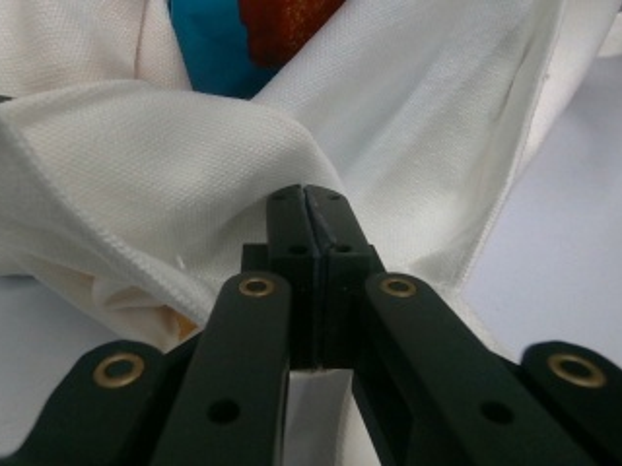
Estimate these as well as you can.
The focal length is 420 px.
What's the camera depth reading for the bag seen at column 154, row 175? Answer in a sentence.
The distance from the camera to the bag seen at column 154, row 175 is 9.3 centimeters.
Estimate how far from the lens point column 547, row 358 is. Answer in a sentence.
In camera coordinates, point column 547, row 358 has a depth of 6.5 centimeters.
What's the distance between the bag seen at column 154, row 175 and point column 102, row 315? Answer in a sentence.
The distance of the bag seen at column 154, row 175 from point column 102, row 315 is about 4.3 centimeters.
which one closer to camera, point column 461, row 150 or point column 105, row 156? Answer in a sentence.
The nearer to the camera, of point column 461, row 150 and point column 105, row 156, is point column 105, row 156.
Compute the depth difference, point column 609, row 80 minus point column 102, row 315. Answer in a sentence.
Point column 609, row 80 sits deeper in the scene than point column 102, row 315, by 14.9 centimeters.
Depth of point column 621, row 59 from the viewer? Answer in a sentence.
The distance from the camera to point column 621, row 59 is 27.0 centimeters.
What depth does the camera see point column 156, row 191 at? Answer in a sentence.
The z-distance from the camera to point column 156, row 191 is 9.4 centimeters.
